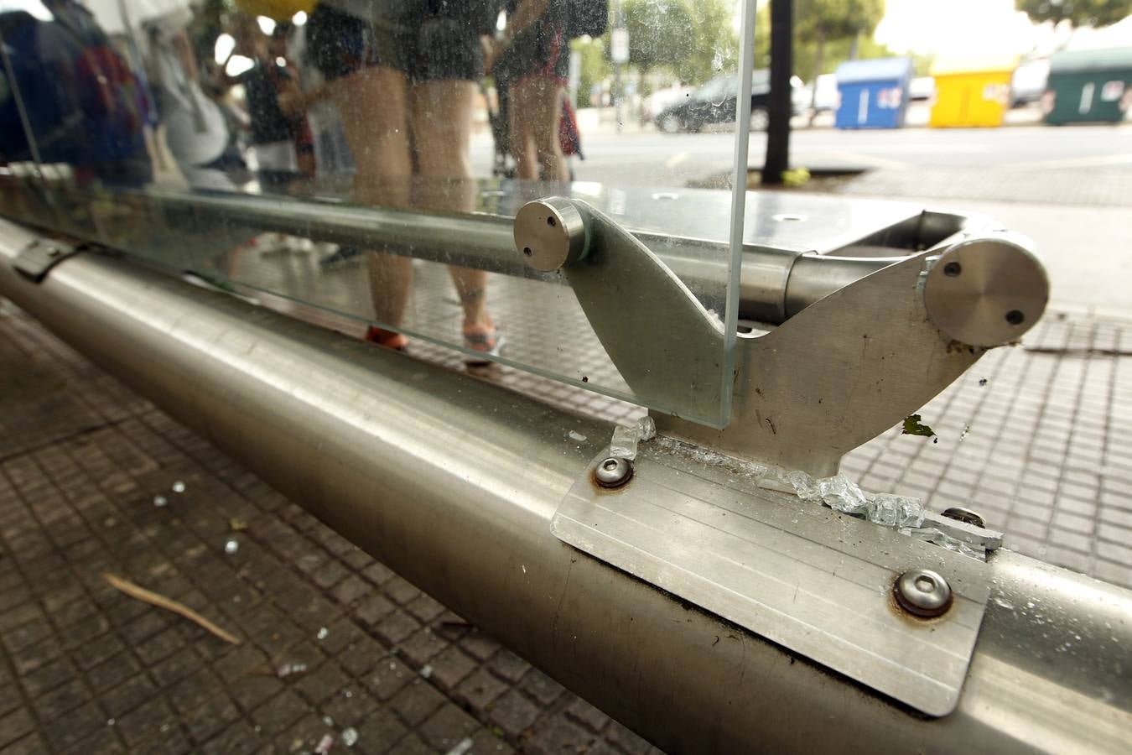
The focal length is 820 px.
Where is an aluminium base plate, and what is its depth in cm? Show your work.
Location: (782, 570)
Edges: (575, 482), (973, 648)
Span in pixels = sqrt((973 - 575)^2 + (648 - 482)^2) = 431 px
Actual span ≈ 20.2 cm
Depth = focal length * actual span / span in pixels = 820 * 20.2 / 431 = 38.4 cm
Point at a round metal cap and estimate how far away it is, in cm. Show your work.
Location: (986, 291)
Edges: (924, 301), (1048, 282)
Span in pixels = sqrt((1048 - 924)^2 + (301 - 282)^2) = 125 px
Actual span ≈ 5.5 cm
Depth = focal length * actual span / span in pixels = 820 * 5.5 / 125 = 36.1 cm
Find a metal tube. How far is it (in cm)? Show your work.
Location: (501, 247)
Edges: (127, 196), (896, 258)
Span in pixels = sqrt((896 - 127)^2 + (258 - 196)^2) = 771 px
Actual span ≈ 54.8 cm
Depth = focal length * actual span / span in pixels = 820 * 54.8 / 771 = 58.3 cm
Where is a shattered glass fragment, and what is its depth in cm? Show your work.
Location: (944, 541)
Edges: (901, 528), (986, 556)
Span in pixels = sqrt((986 - 901)^2 + (556 - 528)^2) = 89 px
Actual span ≈ 4.3 cm
Depth = focal length * actual span / span in pixels = 820 * 4.3 / 89 = 39.6 cm
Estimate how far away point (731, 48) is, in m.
0.401
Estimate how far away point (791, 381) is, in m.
0.443
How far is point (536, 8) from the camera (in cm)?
46.9
